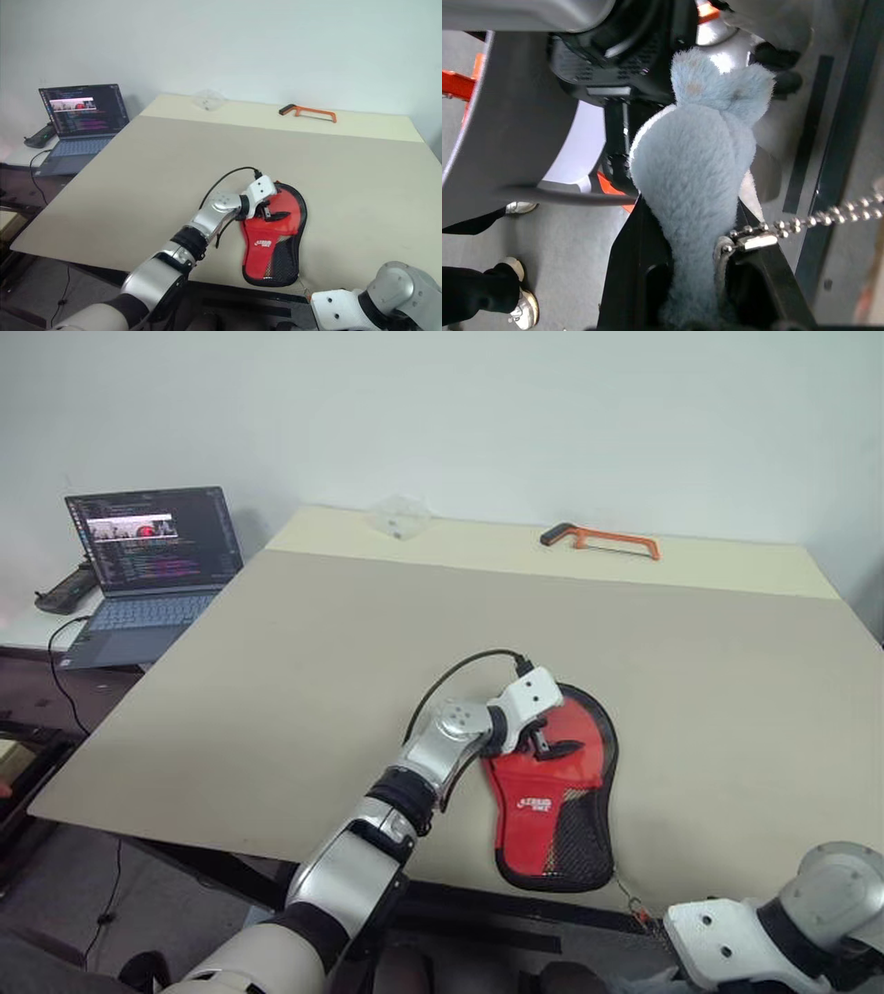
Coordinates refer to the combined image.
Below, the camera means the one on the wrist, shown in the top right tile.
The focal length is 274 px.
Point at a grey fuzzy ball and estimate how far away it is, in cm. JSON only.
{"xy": [701, 179], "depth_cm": 6.6}
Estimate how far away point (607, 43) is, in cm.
16.3
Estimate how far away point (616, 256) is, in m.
0.065
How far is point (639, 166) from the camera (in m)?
0.073
